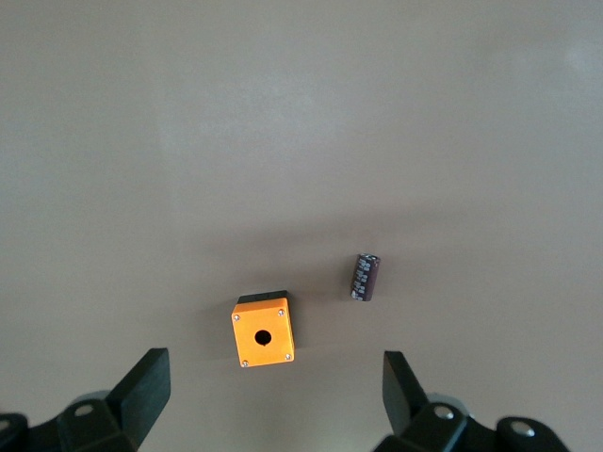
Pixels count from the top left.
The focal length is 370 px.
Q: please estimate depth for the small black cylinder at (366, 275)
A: approximately 0.51 m
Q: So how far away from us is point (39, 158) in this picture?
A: approximately 0.49 m
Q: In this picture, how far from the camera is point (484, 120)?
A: approximately 0.50 m
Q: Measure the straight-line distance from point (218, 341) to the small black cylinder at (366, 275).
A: approximately 0.24 m
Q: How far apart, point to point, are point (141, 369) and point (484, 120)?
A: approximately 0.52 m
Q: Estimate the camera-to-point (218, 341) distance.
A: approximately 0.55 m
